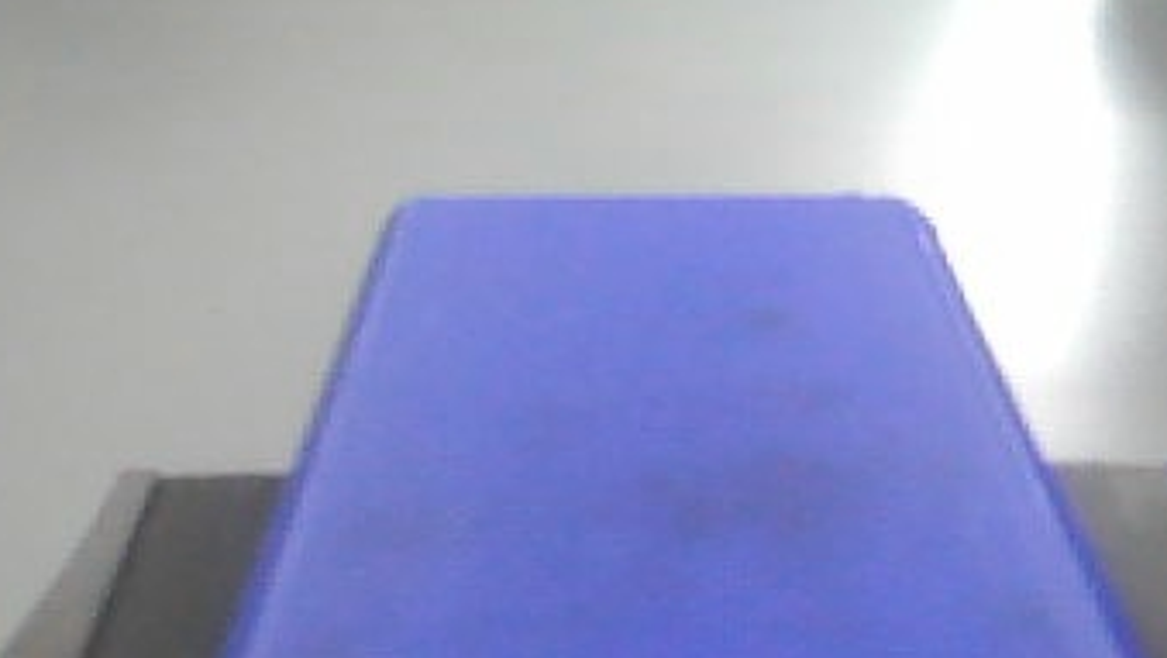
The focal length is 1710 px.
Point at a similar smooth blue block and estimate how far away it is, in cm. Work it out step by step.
Location: (679, 656)
Endpoints: (246, 601), (1113, 601)
Apparent size = 1113 - 246 = 867 px
Real size ≈ 3.9 cm
Distance from the camera = focal length · real size / apparent size = 1710 · 3.9 / 867 = 7.7 cm
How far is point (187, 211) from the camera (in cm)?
216.7
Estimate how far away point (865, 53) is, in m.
2.631
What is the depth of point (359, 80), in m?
2.529
